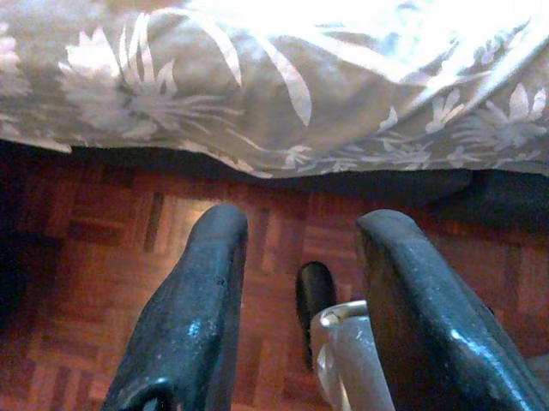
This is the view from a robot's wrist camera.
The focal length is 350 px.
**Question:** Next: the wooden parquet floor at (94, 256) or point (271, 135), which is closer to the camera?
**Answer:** Point (271, 135).

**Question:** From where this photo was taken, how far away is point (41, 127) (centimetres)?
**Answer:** About 41.4 centimetres.

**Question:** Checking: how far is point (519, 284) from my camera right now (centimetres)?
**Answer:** About 66.7 centimetres.

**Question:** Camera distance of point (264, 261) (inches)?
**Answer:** About 26.8 inches.

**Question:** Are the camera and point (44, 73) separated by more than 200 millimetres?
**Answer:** Yes.

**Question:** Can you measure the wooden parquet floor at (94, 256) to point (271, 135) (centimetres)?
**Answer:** About 53.8 centimetres.

